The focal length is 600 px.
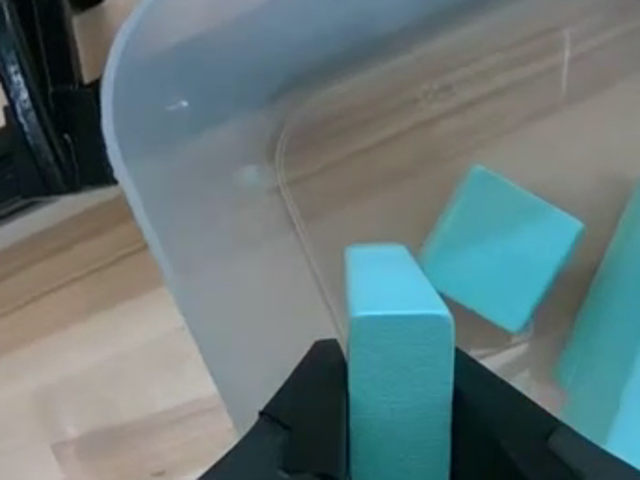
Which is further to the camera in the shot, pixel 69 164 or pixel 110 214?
pixel 110 214

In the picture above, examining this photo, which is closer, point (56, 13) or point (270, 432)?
point (270, 432)

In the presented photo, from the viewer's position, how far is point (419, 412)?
8.5 centimetres

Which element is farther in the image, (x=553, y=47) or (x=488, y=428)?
(x=553, y=47)

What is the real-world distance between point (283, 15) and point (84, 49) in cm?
6.9

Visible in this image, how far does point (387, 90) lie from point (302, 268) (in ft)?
0.185

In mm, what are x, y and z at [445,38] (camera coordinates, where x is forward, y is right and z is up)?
(168, 35, 56)

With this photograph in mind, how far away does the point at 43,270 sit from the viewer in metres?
0.191

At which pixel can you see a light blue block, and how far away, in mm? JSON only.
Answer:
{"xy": [397, 380], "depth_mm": 85}

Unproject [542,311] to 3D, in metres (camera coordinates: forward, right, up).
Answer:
(0.169, 0.064, -0.021)

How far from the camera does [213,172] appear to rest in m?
0.179

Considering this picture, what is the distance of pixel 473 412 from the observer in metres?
0.078

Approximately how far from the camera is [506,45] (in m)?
0.166

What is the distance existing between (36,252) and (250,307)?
0.070 m

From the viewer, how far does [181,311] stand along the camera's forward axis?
0.184m

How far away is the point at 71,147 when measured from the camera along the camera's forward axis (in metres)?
0.161

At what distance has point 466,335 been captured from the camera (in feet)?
0.565

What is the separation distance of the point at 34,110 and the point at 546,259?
13.0 centimetres
